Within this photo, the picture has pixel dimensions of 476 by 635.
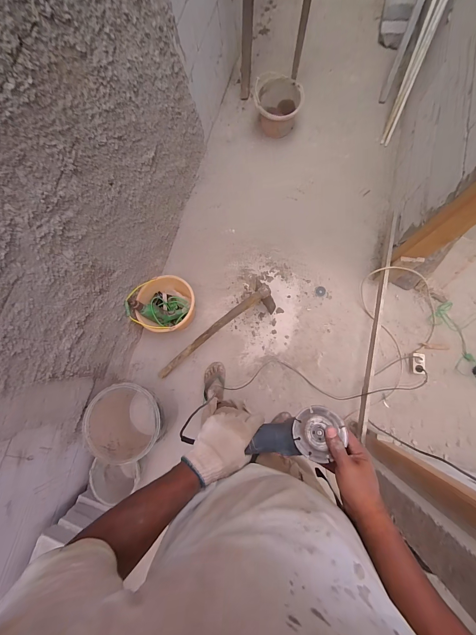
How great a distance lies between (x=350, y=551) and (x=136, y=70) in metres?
1.38

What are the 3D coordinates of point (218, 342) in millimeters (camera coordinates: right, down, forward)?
(-102, 132, 1396)

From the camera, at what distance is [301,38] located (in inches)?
53.96

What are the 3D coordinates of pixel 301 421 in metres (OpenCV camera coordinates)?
(0.118, 0.193, 0.487)

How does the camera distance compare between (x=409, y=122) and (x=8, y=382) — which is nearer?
(x=8, y=382)

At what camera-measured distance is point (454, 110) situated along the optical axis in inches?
38.92

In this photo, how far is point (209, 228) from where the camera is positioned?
152.5 centimetres

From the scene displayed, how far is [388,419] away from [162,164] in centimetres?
164.8

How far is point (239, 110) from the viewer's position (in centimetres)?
165.4

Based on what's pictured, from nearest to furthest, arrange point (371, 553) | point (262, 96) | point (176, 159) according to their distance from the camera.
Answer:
1. point (371, 553)
2. point (176, 159)
3. point (262, 96)

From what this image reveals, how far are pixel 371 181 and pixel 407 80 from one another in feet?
1.56

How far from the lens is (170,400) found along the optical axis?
1.37 metres

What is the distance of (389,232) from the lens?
1.28 meters

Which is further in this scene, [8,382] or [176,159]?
[176,159]

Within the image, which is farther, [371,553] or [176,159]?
[176,159]

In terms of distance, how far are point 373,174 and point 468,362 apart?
1.14 m

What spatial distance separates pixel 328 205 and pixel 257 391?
45.05 inches

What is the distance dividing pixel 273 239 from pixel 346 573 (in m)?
1.41

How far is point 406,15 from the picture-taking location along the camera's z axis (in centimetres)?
150.4

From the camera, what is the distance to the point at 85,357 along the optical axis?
3.365ft

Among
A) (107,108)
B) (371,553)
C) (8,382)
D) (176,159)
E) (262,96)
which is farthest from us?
(262,96)

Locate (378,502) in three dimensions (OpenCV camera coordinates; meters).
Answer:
(0.215, 0.282, 0.399)

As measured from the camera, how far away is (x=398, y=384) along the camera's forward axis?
132.0 centimetres
